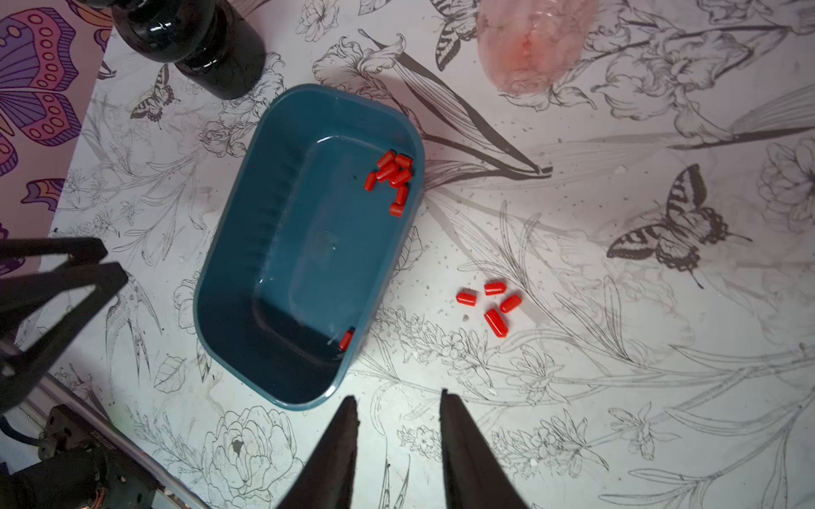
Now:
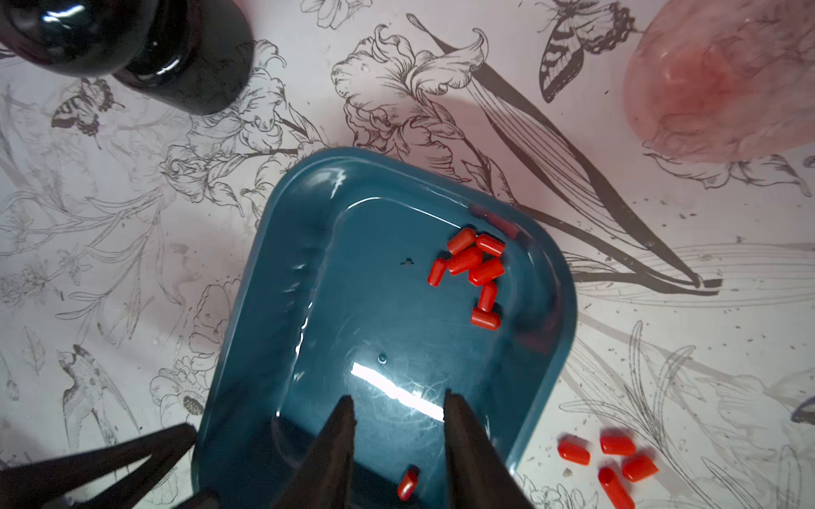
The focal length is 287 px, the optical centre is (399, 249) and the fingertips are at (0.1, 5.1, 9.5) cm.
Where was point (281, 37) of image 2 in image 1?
[282, 49]
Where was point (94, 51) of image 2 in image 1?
[171, 47]
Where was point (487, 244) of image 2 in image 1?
[401, 160]
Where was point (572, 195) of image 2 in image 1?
[458, 125]
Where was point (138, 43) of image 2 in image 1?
[195, 46]
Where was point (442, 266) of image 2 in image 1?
[373, 176]
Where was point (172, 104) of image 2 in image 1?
[212, 92]
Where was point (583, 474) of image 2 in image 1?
[476, 316]
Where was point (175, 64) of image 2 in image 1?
[215, 61]
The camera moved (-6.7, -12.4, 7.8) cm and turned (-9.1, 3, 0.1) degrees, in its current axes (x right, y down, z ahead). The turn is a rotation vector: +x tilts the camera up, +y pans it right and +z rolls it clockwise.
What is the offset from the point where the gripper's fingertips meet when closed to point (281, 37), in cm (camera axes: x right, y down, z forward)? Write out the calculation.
In image 1: (282, 49)
Lens distortion: small, but non-square pixels can throw off triangulation
Depth by eye ≈ 22.0 cm
Right of the camera ≈ -9.1 cm
Down from the camera ≈ -15.2 cm
Offset = (right, down, depth) − fingertips = (-9.1, -15.2, 22.0) − (0.1, 5.1, 9.5) = (-9.2, -20.3, 12.5) cm
Would closing now pinch that exact spot? no
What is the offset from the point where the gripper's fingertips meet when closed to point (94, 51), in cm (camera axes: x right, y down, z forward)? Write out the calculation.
In image 1: (171, 47)
Lens distortion: small, but non-square pixels can throw off triangulation
Depth by eye ≈ 15.1 cm
Right of the camera ≈ -16.2 cm
Down from the camera ≈ -9.7 cm
Offset = (right, down, depth) − fingertips = (-16.2, -9.7, 15.1) − (0.1, 5.1, 9.5) = (-16.3, -14.8, 5.6) cm
Would closing now pinch that exact spot? no
